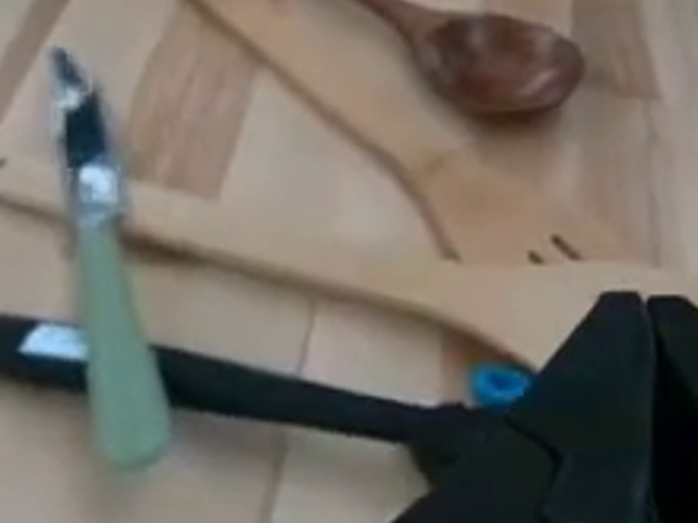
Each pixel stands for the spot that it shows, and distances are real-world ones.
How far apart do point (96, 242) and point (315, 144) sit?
3.73 inches

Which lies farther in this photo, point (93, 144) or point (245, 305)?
point (93, 144)

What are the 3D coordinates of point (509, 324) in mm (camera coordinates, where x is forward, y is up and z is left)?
(340, -21, -53)

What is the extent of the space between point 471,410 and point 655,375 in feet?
0.752

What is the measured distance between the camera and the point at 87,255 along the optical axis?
14.15 inches

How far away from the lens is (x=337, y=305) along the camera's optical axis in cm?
36.5

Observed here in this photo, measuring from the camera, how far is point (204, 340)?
1.171 feet

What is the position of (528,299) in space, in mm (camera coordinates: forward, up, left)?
(346, -13, -61)

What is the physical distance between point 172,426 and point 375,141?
13.5 cm

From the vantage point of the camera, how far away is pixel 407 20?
44.8 cm

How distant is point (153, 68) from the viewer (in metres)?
0.445

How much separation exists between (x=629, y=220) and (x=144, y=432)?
0.631ft

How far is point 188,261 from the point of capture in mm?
379

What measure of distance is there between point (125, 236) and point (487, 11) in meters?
0.196

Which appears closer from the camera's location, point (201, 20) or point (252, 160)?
point (252, 160)

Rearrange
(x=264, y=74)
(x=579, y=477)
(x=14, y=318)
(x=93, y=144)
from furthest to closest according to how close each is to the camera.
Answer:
1. (x=264, y=74)
2. (x=93, y=144)
3. (x=14, y=318)
4. (x=579, y=477)

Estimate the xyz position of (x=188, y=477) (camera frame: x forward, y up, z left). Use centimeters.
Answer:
(32.7, -6.3, 4.5)

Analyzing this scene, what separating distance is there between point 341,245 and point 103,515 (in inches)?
4.42

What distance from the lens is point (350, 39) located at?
0.456m

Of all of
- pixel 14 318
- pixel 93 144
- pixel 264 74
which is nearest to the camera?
pixel 14 318

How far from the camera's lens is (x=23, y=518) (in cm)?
32.1

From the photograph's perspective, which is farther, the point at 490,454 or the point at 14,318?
the point at 14,318

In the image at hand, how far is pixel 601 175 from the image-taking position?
40.1 centimetres
